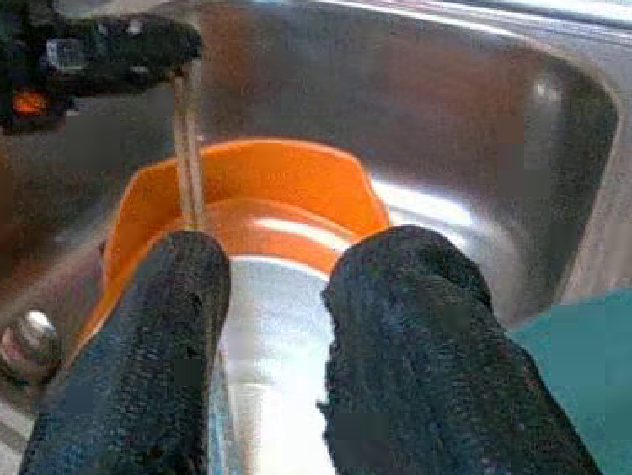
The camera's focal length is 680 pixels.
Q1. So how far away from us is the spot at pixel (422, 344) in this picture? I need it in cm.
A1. 7.4 cm

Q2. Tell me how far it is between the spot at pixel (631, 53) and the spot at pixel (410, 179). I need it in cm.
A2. 16.0 cm

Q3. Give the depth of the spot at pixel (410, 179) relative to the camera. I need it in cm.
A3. 50.6 cm

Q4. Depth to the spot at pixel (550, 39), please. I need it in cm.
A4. 43.6 cm

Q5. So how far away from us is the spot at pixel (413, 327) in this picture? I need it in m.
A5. 0.076 m

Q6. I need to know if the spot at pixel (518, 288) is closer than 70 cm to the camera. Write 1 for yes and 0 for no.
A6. 1

